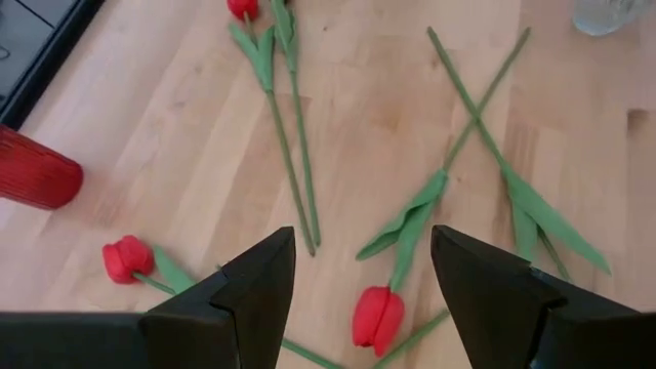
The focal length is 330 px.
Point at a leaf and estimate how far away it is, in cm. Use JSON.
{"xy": [432, 191], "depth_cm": 27.6}
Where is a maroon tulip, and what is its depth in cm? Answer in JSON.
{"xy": [379, 309], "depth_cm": 23.2}
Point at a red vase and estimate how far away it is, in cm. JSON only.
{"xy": [42, 175], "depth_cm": 31.5}
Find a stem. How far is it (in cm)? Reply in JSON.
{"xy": [270, 92], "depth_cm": 35.4}
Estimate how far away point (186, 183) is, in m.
0.332
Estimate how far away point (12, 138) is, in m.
0.293
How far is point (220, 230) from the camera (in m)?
0.307
